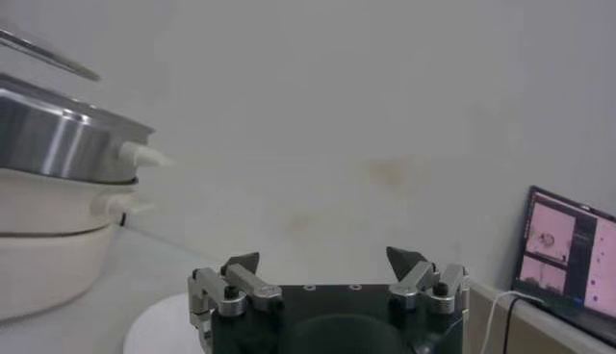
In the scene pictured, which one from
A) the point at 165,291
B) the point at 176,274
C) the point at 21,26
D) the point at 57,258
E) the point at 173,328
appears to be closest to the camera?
the point at 57,258

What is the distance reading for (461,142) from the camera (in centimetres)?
72.2

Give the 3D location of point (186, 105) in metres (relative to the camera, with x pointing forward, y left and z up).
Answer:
(0.706, 0.278, 0.167)

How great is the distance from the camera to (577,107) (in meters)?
0.741

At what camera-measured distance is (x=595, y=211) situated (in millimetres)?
745

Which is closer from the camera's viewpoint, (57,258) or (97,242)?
(57,258)

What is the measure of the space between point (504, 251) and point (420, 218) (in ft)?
0.720

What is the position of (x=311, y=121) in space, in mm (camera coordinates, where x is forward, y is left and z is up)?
(701, 0, 129)

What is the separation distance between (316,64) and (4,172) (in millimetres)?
563

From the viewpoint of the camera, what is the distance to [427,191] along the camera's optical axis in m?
0.721

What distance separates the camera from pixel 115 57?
69.9 cm

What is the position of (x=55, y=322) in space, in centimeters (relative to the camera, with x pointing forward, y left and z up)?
(33.1, 26.8, -14.8)

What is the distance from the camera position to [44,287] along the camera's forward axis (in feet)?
1.058

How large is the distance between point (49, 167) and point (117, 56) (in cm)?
52.2

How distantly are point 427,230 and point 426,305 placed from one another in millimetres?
610

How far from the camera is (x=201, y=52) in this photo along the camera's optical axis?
0.703 metres

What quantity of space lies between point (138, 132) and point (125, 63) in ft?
1.441

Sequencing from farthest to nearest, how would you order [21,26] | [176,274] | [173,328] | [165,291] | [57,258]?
[21,26] > [176,274] > [165,291] > [173,328] > [57,258]

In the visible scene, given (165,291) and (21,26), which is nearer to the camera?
(165,291)

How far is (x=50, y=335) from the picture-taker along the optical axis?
31.0cm

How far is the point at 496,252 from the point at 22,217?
0.835 meters

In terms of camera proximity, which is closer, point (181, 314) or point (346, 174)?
point (181, 314)

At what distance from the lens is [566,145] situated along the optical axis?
0.743 m
